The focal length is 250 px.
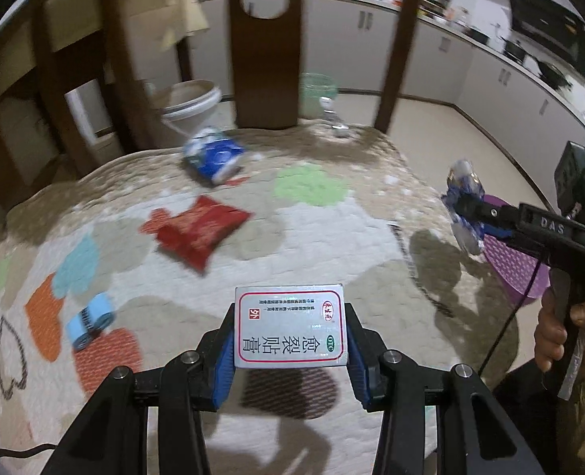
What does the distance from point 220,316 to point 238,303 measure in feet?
0.373

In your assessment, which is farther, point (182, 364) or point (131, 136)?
point (131, 136)

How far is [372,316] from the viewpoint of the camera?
20.0cm

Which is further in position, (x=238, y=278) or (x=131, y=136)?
(x=131, y=136)

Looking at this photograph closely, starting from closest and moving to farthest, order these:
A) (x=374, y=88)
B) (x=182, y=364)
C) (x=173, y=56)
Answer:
1. (x=182, y=364)
2. (x=173, y=56)
3. (x=374, y=88)

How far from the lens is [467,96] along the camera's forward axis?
5.004ft

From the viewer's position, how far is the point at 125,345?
16.7 centimetres

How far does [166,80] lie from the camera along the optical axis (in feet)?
3.573

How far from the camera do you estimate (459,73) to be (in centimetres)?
142.2

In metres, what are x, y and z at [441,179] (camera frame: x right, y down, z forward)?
(0.740, -0.299, 1.048)

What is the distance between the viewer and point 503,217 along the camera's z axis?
5.51 inches

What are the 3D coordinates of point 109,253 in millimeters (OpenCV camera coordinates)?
(-209, 15, 224)

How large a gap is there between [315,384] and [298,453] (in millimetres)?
61

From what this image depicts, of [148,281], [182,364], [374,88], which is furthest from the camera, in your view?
[374,88]

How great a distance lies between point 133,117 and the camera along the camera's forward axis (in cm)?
24.4

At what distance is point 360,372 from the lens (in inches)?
2.83

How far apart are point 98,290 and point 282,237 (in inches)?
8.18

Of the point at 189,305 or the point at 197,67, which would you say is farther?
the point at 197,67

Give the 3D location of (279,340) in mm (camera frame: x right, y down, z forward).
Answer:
(-5, 40, 90)

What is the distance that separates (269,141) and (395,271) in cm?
23.9

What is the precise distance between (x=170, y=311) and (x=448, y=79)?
95.21 inches

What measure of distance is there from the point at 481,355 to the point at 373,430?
0.134 m

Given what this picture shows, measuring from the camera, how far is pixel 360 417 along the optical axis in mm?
149
